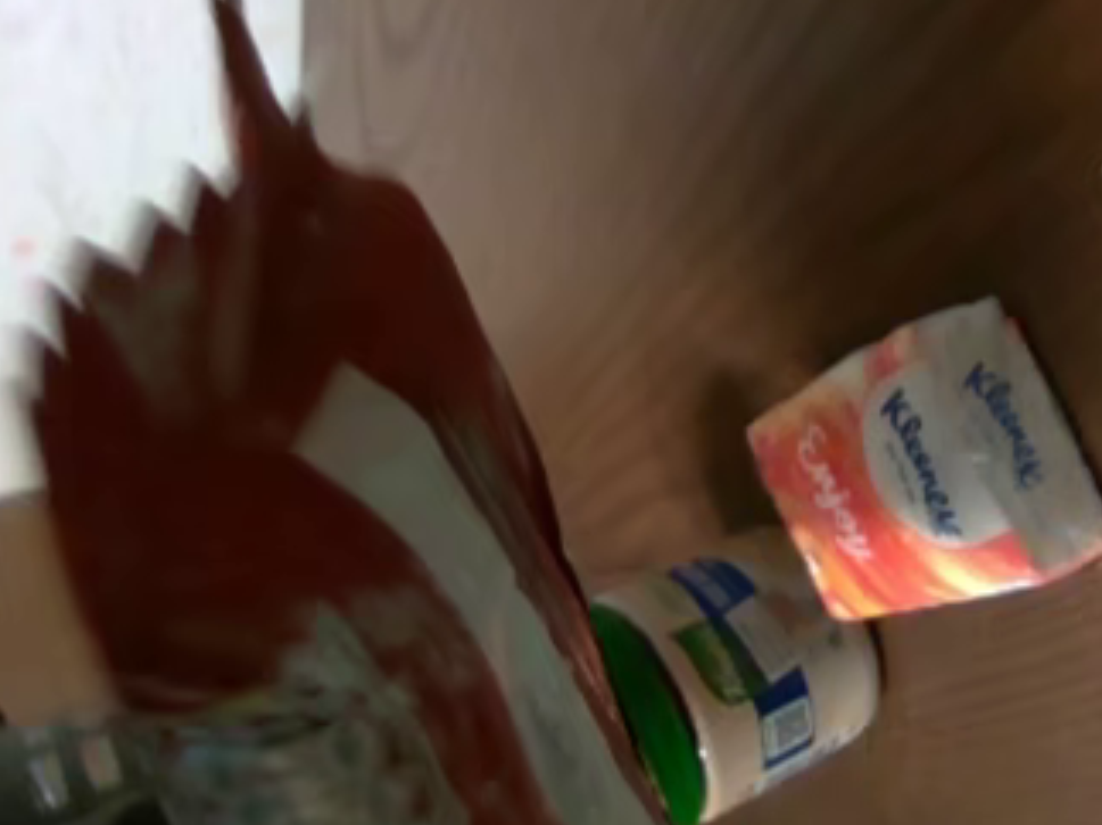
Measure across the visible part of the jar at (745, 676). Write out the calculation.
Actual span ~ 6.0 cm
Edges: (691, 563), (793, 775)
Span in pixels = sqrt((793 - 691)**2 + (775 - 563)**2) = 235 px
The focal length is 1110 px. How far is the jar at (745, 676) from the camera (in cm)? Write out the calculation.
Depth = focal length * actual span / span in pixels = 1110 * 6.0 / 235 = 28.3 cm
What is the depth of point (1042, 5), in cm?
18.4
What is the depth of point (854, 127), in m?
0.234
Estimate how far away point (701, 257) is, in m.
0.305
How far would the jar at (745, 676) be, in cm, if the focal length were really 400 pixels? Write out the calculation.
Depth = focal length * actual span / span in pixels = 400 * 6.0 / 235 = 10.2 cm
